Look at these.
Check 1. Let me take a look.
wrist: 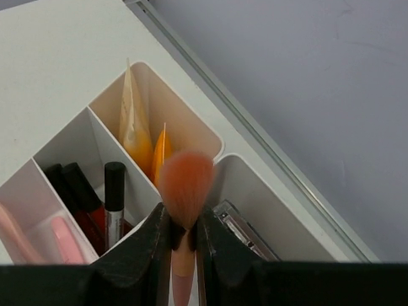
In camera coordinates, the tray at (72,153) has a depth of 25.2 cm.
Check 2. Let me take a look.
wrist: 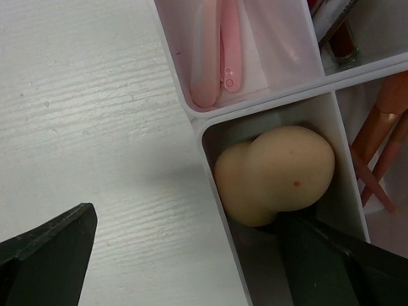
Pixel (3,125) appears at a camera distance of 20.1 cm.
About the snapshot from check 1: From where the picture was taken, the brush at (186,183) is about 11.6 cm away.
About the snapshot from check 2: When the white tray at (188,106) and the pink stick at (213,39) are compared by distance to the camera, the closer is the white tray.
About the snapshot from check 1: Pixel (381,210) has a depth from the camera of 34.4 cm.
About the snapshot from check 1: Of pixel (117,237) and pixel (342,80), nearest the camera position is pixel (117,237).
